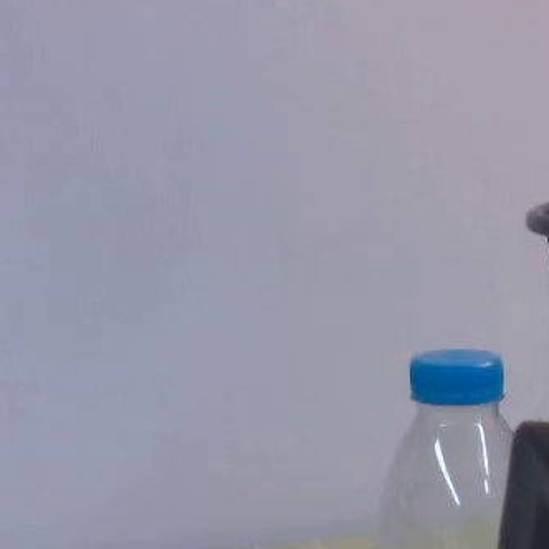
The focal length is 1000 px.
The maximum extent of the cap @ [457, 377] is roughly 31 millimetres.
From where the picture was taken, the cap @ [457, 377] is about 342 millimetres away.
